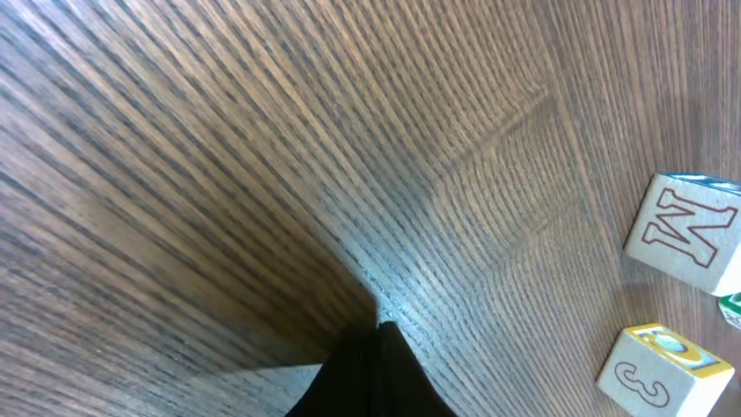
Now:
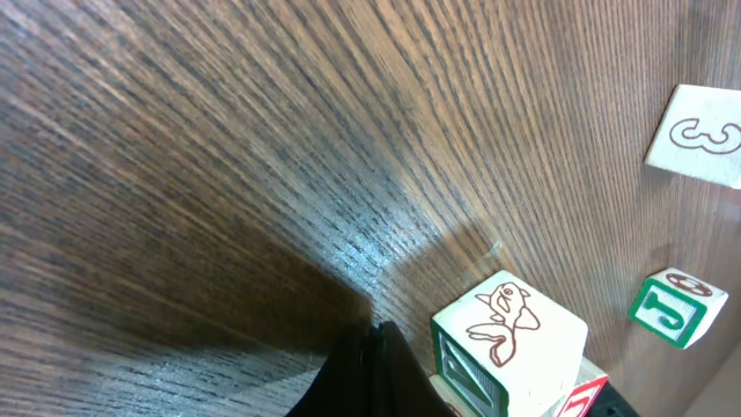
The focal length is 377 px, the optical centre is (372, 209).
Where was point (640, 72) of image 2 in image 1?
[579, 333]
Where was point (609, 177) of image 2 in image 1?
[558, 400]
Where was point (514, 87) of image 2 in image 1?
[451, 376]
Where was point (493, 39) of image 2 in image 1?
[430, 357]
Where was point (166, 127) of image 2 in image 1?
out of view
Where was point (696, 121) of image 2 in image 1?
[634, 367]
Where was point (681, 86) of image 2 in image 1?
[625, 332]
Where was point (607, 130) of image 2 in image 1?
[549, 374]
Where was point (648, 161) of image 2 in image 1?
[599, 385]
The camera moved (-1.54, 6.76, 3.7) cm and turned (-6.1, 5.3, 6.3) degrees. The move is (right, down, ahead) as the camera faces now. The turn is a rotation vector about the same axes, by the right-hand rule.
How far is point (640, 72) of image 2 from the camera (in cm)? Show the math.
In image 1: (579, 333)
Lens distortion: small
With the camera's turn undone = (579, 333) rotated by (6.1, -5.3, -6.3) degrees = (540, 266)
Shift in y = 266 − 72 = 194 px
Pixels from centre = 266 − 209 = 57 px
Depth = (focal length × move down − pixels from centre × move ahead) ÷ shift = (377 × 6.76 − 57 × 3.7) ÷ 194 = (2548.52 − 210.9) ÷ 194 = 2337.62 ÷ 194 = 12.0 cm
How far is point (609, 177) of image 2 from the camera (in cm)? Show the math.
In image 1: (558, 400)
Lens distortion: small
With the camera's turn undone = (558, 400) rotated by (6.1, -5.3, -6.3) degrees = (526, 328)
Shift in y = 328 − 177 = 151 px
Pixels from centre = 328 − 209 = 119 px
Depth = (focal length × move down − pixels from centre × move ahead) ÷ shift = (377 × 6.76 − 119 × 3.7) ÷ 151 = (2548.52 − 440.3) ÷ 151 = 2108.22 ÷ 151 = 14.0 cm
